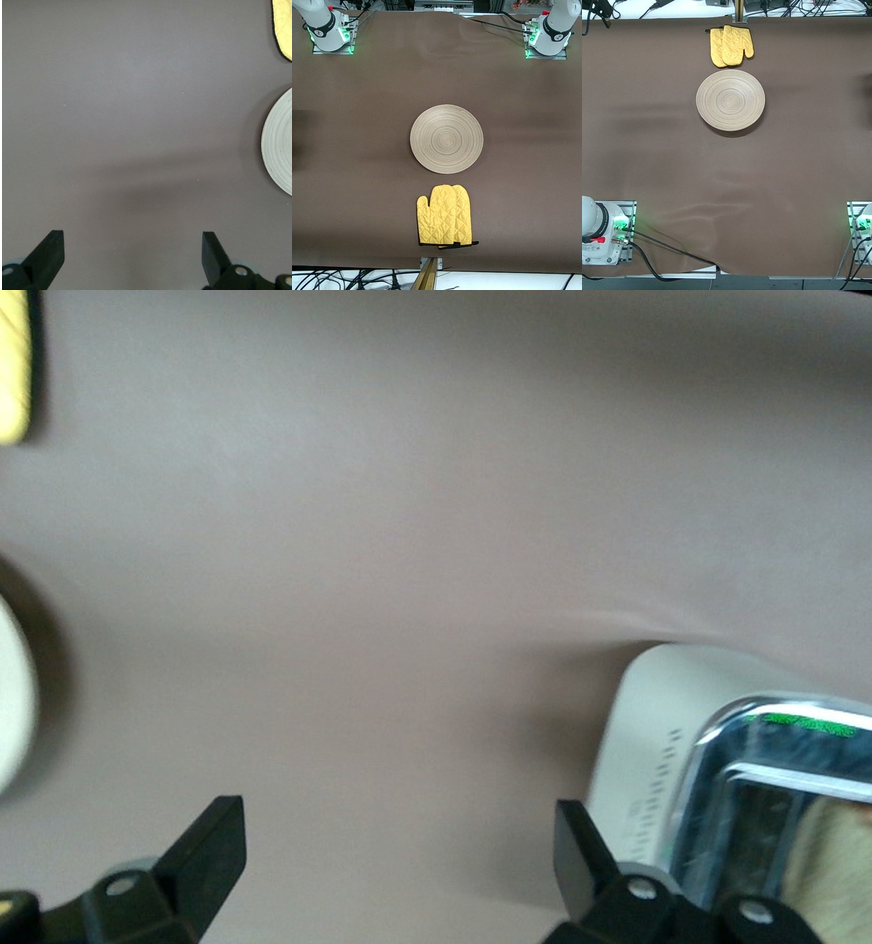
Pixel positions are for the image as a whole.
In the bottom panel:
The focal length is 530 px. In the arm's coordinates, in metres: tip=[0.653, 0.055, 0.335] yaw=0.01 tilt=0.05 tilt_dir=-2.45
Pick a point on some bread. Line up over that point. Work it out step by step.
Bread: at (834, 890)
Where the gripper would land: (438, 629)
Gap right in the image: about 0.260 m
Gap up in the image: about -0.144 m
Image right, in the arm's axes = (cos(yaw), sin(yaw)) = (cos(0.01), sin(0.01)) = (1.000, 0.010)
Image up, in the arm's axes = (-sin(yaw), cos(yaw)) = (-0.010, 1.000)
Move = gap right * image right + gap up * image up = 0.260 * (1.000, 0.010) + (-0.144) * (-0.010, 1.000) = (0.261, -0.141) m
Goal = tip + move = (0.653, 0.055) + (0.261, -0.141) = (0.914, -0.086) m
Length of the move = sqrt(0.261^2 + (-0.141)^2) = 0.297 m
Lined up before the move (within 0.02 m)? 0.297 >= 0.02, so no
